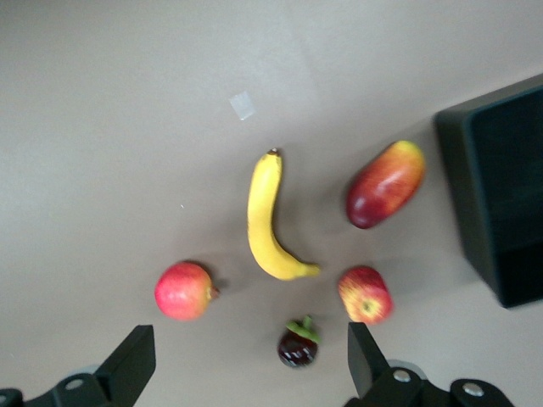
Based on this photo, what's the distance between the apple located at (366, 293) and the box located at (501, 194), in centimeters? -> roughly 22.8 centimeters
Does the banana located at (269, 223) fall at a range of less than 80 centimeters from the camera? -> yep
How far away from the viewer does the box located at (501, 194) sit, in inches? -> It's 17.3 inches away.
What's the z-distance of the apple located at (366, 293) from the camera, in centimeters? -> About 42.6 centimeters.
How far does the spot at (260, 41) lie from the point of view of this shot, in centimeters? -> Roughly 38.9 centimeters from the viewpoint.
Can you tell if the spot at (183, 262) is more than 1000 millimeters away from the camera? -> nope
